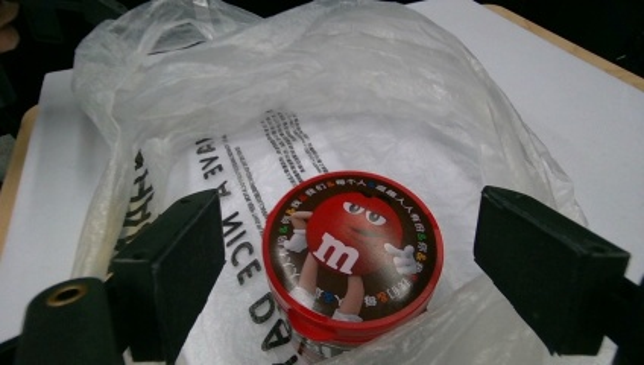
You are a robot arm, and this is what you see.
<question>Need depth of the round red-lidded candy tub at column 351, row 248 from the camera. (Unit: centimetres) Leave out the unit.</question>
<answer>11.0</answer>
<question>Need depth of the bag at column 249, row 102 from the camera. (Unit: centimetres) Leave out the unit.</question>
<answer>24.6</answer>
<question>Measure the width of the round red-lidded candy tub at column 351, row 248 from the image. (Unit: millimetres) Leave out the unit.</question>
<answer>63</answer>
